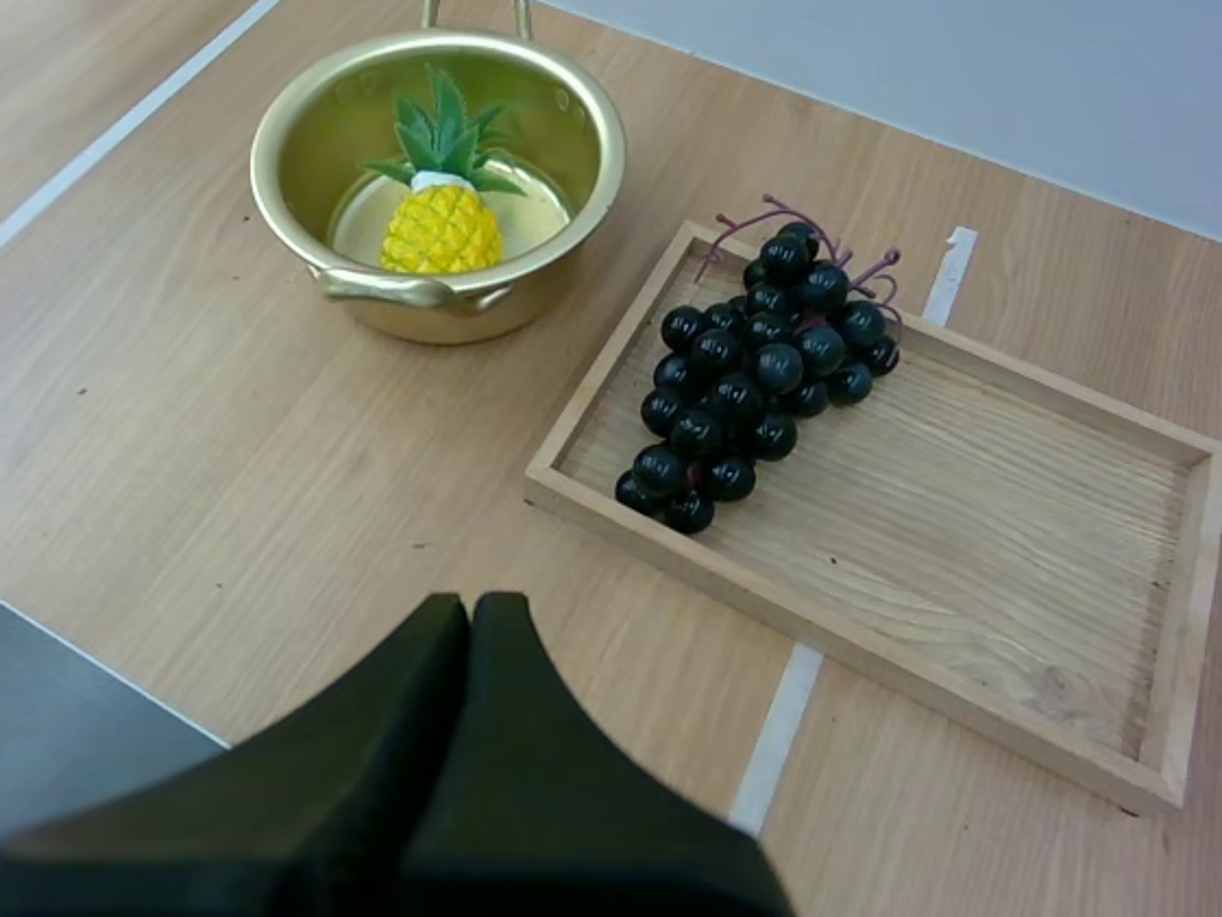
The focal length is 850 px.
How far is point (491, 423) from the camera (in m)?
0.39
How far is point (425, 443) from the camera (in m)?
0.38
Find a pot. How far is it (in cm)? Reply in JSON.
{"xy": [269, 164], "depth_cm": 37.3}
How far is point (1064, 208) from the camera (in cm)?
46.3
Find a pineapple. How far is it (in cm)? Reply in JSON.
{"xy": [443, 223], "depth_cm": 37.2}
